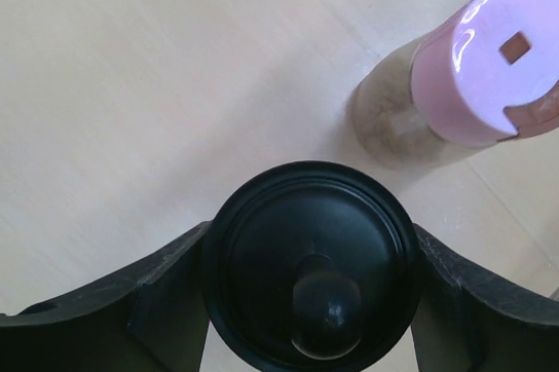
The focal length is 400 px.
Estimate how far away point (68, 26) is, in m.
0.20
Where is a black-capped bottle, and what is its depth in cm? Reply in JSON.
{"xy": [304, 231], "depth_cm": 10.8}
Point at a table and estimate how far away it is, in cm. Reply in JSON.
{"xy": [119, 57], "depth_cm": 20.4}
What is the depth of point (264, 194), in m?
0.11
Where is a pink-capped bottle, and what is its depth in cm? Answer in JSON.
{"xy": [504, 61], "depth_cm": 11.5}
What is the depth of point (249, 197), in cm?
11.1
